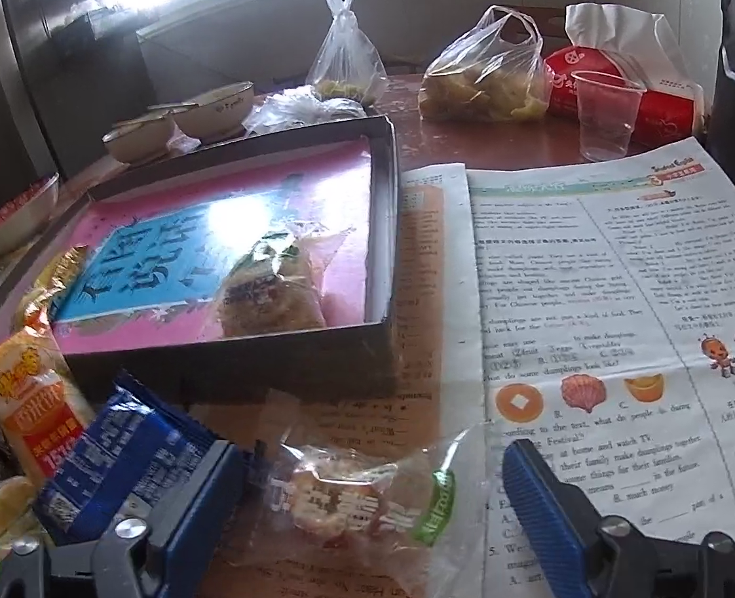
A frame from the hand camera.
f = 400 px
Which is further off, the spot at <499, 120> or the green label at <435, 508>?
the spot at <499, 120>
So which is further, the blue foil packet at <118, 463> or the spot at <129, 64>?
the spot at <129, 64>
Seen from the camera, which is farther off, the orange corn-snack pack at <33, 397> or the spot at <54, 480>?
the orange corn-snack pack at <33, 397>
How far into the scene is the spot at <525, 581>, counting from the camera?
9.2 centimetres
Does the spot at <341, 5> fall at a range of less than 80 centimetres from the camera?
yes
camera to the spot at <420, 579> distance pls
9.8 centimetres
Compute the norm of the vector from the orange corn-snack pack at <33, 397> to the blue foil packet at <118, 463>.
5.2 centimetres
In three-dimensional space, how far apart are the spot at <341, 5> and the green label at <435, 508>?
52.1 centimetres
